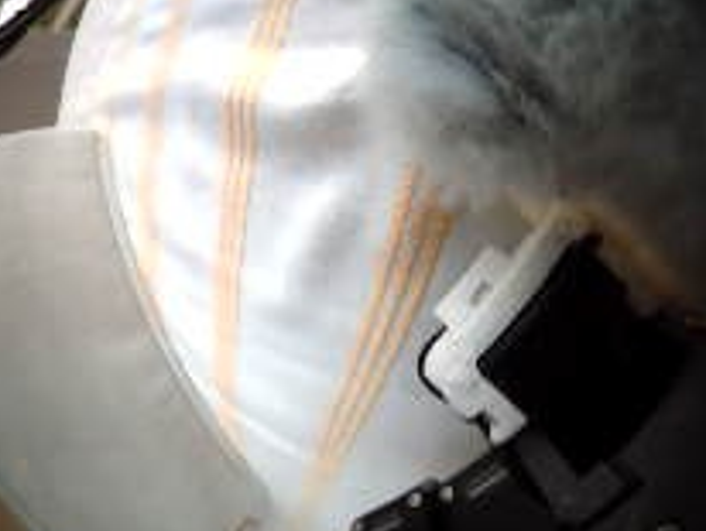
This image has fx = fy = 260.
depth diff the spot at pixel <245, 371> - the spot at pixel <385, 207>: 1.8 inches
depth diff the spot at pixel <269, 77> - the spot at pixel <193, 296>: -1.8 inches
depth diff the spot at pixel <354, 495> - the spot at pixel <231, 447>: -1.6 inches
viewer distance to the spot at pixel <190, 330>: 4.9 inches
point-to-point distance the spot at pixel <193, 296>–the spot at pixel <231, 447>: 5.2 inches
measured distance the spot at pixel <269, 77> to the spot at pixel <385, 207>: 2.2 inches
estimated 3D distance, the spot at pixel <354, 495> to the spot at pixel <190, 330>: 5.1 inches
